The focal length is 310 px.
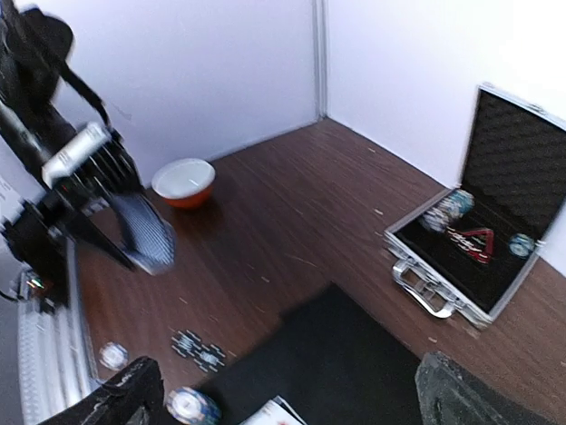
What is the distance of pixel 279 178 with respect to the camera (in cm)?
62.7

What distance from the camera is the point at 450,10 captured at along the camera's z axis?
407 millimetres

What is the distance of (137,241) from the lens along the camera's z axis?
0.244 metres

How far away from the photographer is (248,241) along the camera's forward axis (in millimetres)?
505

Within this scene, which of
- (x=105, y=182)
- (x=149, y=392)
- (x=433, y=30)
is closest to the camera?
(x=149, y=392)

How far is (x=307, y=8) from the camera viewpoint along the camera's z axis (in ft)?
2.211

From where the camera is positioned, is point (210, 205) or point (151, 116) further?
point (151, 116)

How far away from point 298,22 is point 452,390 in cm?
81.6

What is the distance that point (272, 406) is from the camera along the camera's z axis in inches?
11.94

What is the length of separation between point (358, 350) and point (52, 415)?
1.416 ft

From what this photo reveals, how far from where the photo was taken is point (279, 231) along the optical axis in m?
0.517

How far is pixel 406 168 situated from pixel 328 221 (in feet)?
0.793

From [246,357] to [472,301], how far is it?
0.994 ft

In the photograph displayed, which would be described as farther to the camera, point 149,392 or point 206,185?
point 206,185

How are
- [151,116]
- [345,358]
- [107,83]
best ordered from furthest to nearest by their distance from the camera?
[151,116]
[107,83]
[345,358]

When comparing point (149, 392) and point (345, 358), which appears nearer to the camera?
point (149, 392)

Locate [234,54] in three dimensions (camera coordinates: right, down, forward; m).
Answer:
(-0.115, -0.371, 0.657)

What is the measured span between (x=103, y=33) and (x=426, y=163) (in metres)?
0.733

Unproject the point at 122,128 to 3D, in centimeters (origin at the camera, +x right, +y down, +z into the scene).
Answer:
(-36.0, -18.8, 61.2)

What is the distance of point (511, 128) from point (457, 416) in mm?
463

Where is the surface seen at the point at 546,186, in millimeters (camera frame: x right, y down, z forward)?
(408, -40, 354)

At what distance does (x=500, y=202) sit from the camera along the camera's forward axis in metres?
0.457

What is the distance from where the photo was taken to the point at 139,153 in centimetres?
66.6
